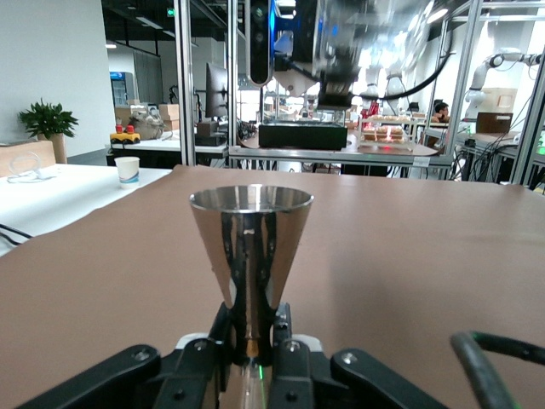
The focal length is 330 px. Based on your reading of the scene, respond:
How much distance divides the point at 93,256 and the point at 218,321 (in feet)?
1.570

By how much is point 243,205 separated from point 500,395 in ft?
0.456

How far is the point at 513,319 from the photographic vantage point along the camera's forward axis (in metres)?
0.407

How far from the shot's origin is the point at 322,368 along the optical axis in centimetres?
11.4

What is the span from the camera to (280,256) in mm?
109

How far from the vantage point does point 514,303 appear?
440 mm

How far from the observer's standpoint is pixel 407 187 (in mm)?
1038

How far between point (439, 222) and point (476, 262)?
19.8 centimetres

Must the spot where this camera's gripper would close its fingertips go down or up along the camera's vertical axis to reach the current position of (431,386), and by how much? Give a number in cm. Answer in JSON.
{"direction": "down", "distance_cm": 10.5}

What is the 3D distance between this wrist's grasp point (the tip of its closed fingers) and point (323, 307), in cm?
27.4

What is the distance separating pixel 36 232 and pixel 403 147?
181.6cm

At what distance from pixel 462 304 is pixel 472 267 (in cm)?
13.0

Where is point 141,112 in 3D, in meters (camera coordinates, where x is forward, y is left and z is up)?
(2.037, 0.827, 0.596)

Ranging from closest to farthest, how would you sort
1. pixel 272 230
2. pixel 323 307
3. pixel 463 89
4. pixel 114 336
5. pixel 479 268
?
pixel 272 230 < pixel 114 336 < pixel 323 307 < pixel 479 268 < pixel 463 89

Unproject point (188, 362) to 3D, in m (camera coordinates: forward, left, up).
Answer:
(0.108, 0.028, -0.051)

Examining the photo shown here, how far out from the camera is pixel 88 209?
2.535 feet

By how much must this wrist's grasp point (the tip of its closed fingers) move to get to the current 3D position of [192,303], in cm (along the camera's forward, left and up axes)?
(25.7, 9.6, -6.0)

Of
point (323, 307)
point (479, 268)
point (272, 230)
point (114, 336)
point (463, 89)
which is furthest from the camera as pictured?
point (463, 89)

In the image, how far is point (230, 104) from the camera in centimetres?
177.1

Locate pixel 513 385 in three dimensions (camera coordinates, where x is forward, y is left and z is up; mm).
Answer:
(310, -226, -168)

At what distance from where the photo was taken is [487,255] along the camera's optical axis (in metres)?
0.584

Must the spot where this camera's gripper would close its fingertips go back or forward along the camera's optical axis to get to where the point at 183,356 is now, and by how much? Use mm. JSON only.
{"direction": "back", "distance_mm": 51}

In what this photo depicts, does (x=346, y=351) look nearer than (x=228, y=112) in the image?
Yes

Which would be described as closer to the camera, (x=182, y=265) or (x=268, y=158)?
(x=182, y=265)

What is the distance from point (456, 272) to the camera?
0.519 meters

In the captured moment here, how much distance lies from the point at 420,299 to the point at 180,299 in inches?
12.59

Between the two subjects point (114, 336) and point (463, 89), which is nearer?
point (114, 336)
